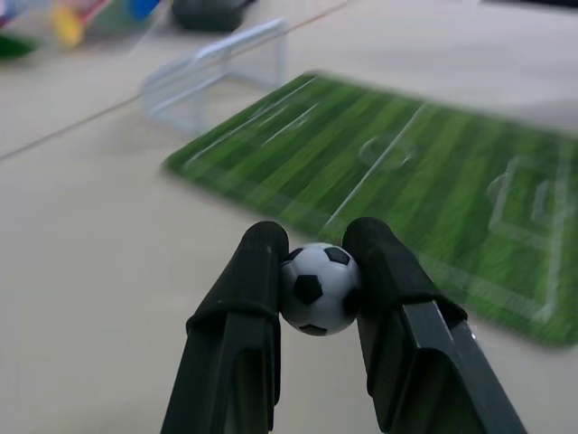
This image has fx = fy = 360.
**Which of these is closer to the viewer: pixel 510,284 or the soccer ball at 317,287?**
Depth-wise, of pixel 510,284 and the soccer ball at 317,287, the nearer is the soccer ball at 317,287.

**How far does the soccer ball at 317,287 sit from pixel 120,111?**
The soccer ball at 317,287 lies at a distance from pixel 120,111 of about 0.292 meters.

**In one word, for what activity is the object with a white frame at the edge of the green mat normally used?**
Scoring

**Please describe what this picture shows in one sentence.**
A black gripper holds a small black and white soccer ball above a pale surface, with a miniature green soccer field and a small white goal in the blurred background.

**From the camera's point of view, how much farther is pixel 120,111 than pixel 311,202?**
The depth of pixel 120,111 exceeds that of pixel 311,202 by 0.093 meters.

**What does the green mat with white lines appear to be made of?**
Artificial turf

